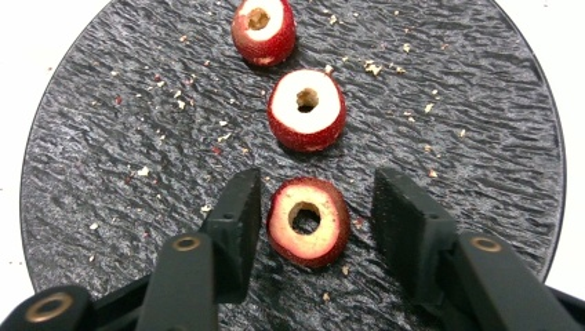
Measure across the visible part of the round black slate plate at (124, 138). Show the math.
Actual size ≈ 20.7 cm
Opposite edges: (24, 165), (563, 165)
Apparent size = 563 - 24 = 539 px
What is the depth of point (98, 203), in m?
0.127
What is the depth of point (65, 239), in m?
0.121
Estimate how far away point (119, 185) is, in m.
0.131
